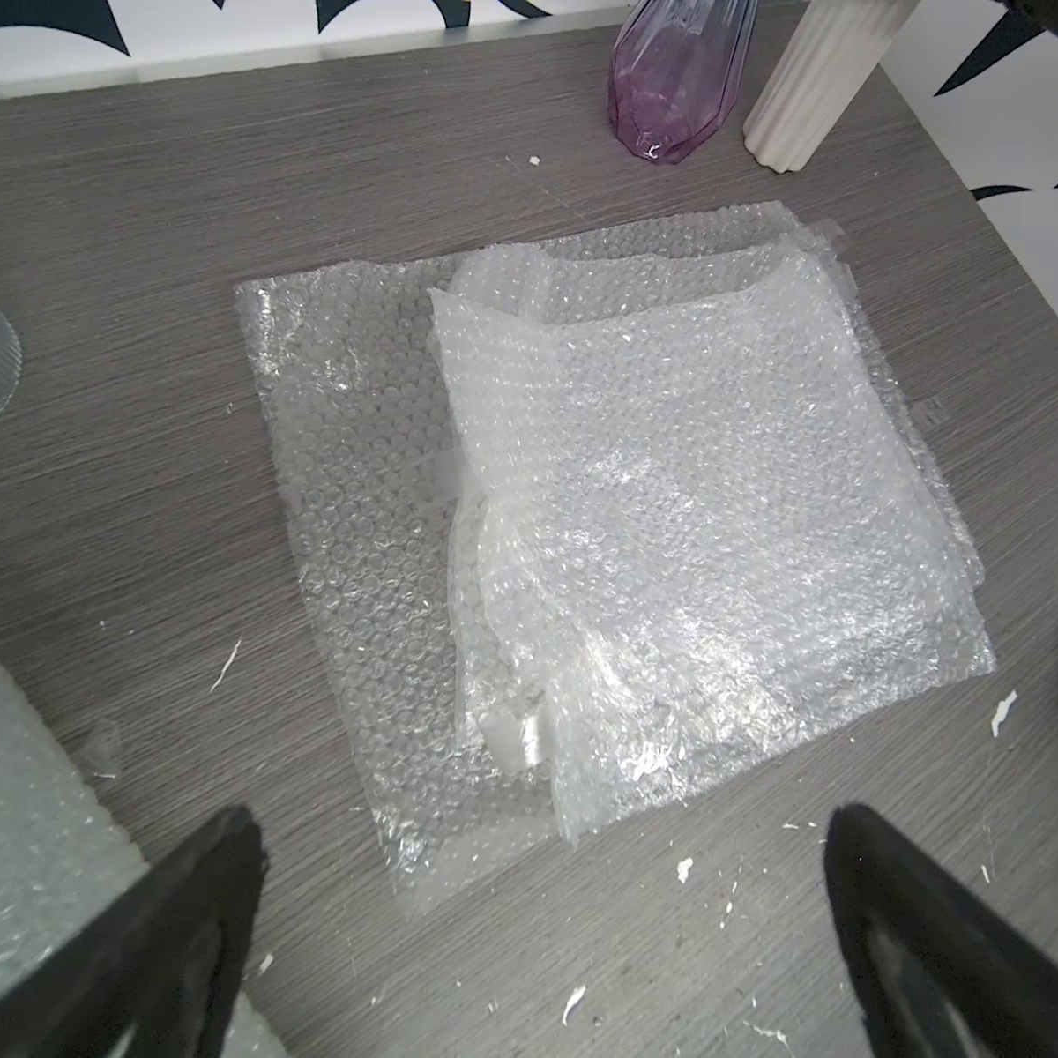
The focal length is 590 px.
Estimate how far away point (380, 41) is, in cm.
43.6
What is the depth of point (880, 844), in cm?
8.2
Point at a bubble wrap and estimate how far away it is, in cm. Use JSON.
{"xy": [726, 582], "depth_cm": 33.7}
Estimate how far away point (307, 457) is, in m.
0.311
